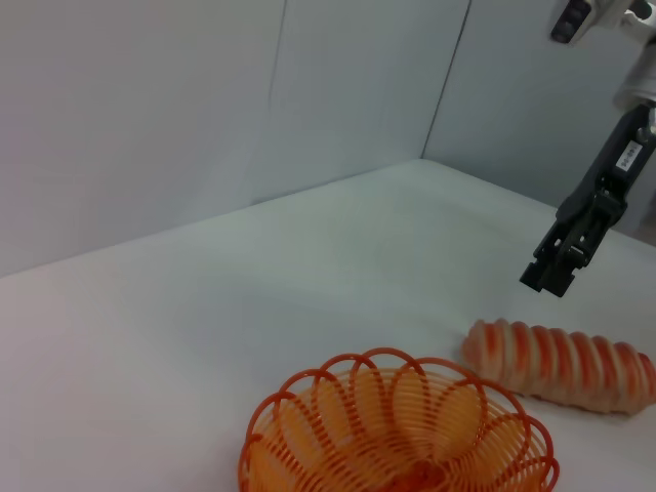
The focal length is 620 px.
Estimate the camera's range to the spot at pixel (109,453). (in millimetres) 319
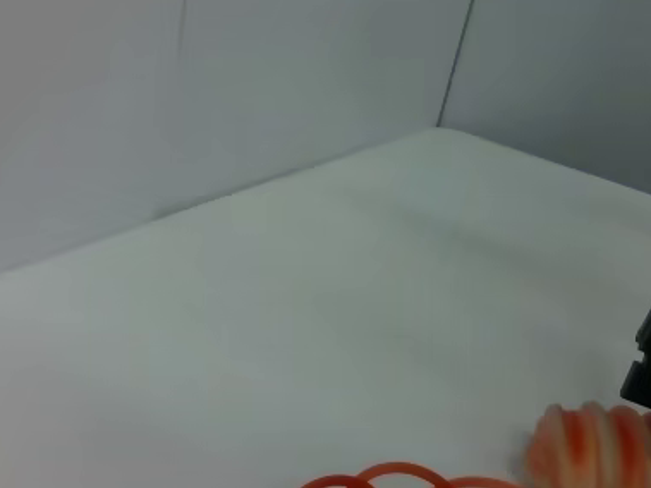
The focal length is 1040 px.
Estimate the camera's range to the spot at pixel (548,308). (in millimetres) 630
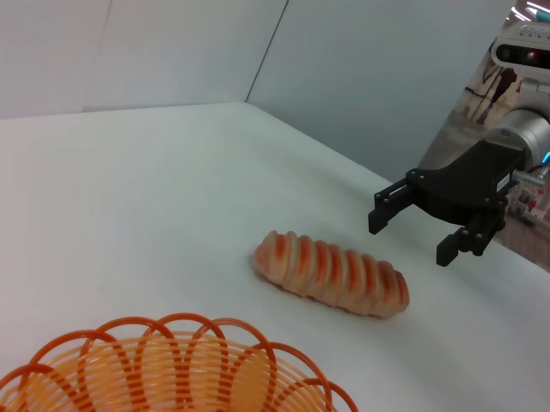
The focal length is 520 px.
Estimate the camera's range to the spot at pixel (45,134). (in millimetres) 502
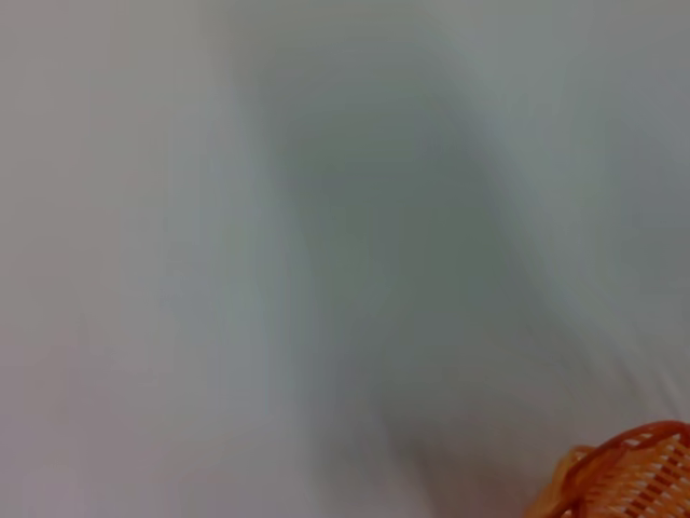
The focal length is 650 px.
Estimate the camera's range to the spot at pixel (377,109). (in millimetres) 288
